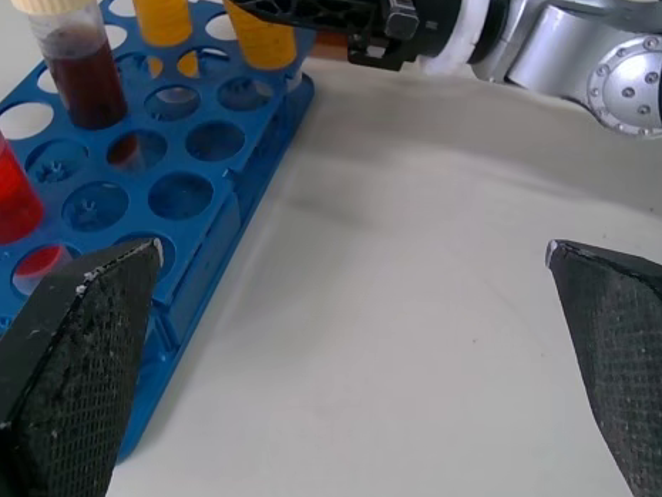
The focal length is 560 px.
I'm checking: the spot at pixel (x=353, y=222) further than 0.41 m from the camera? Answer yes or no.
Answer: no
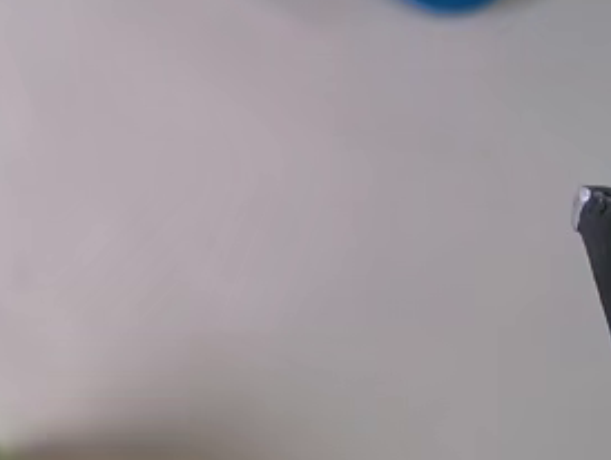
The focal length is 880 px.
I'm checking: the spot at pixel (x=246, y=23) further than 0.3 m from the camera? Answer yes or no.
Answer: no
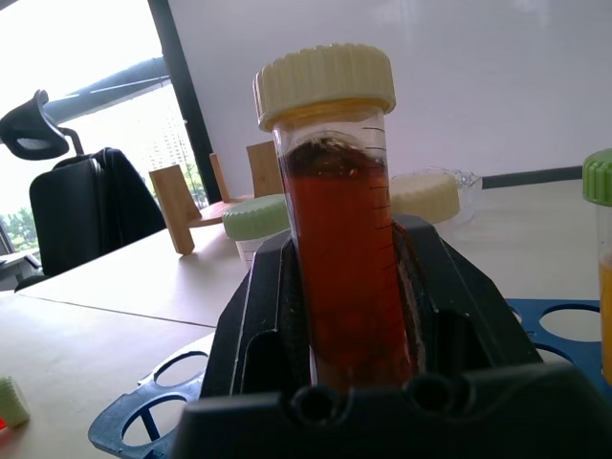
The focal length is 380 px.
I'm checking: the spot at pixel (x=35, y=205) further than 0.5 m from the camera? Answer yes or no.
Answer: yes
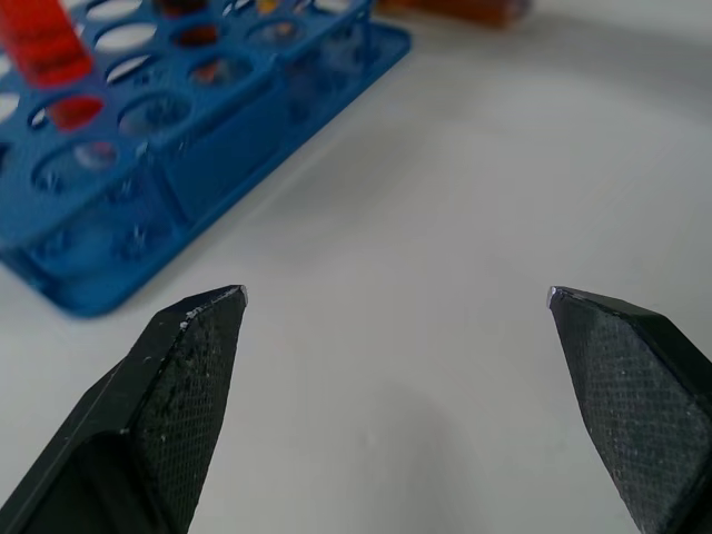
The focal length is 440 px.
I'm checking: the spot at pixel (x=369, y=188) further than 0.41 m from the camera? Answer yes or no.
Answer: no
